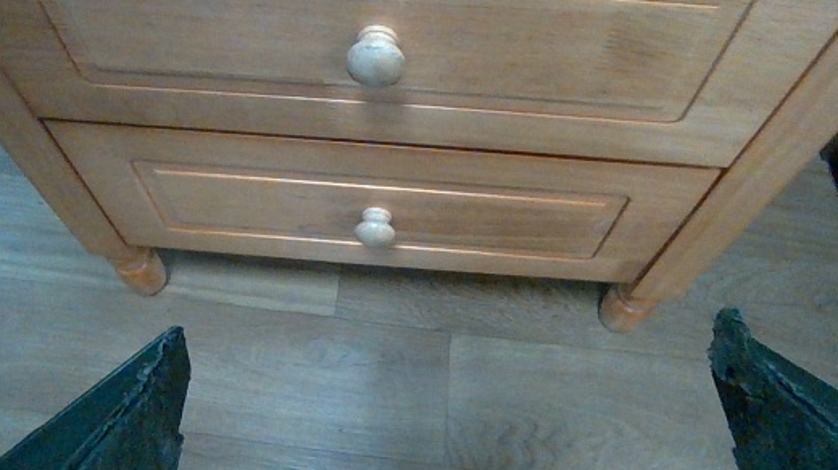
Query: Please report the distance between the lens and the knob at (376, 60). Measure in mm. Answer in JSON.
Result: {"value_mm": 280}
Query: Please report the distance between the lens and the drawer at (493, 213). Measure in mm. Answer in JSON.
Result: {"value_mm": 410}
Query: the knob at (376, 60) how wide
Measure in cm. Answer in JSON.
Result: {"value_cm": 2.5}
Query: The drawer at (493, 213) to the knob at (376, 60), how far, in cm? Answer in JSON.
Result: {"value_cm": 16.4}
